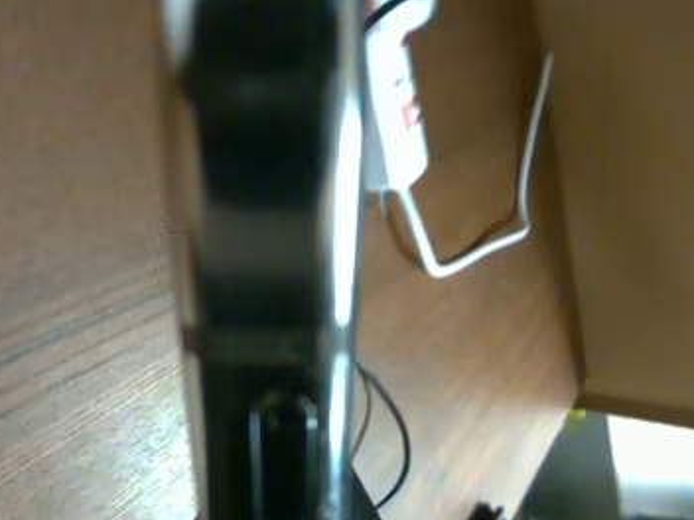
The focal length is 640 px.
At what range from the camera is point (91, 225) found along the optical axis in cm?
28.5

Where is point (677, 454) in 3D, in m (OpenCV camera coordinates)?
(1.214, 0.718, 2.436)

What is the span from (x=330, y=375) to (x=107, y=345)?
0.852 ft

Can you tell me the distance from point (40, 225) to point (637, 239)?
693 millimetres

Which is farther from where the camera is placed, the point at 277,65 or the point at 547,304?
the point at 547,304

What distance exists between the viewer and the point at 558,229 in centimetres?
80.5

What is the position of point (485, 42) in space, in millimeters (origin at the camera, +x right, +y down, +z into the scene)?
(137, -217, 647)

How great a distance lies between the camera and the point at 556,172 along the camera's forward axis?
80.1 cm

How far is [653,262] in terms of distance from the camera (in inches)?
30.36

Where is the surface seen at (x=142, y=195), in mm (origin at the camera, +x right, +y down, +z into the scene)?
(-100, -31, 308)

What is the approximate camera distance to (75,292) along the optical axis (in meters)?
0.277

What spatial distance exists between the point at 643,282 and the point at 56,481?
0.710 m

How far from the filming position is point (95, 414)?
0.927ft

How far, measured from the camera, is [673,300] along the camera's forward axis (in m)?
0.774

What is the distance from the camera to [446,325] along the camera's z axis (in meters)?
0.558

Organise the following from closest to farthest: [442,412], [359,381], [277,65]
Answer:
1. [277,65]
2. [359,381]
3. [442,412]

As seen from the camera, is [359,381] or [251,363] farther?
[359,381]

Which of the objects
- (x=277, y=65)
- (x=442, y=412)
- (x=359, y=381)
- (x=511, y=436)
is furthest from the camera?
(x=511, y=436)

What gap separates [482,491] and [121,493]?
0.405m

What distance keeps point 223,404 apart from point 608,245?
81.3 cm

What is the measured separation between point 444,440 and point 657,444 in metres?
2.258

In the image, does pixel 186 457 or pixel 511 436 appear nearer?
pixel 186 457

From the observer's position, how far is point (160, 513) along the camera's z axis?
31.0 centimetres
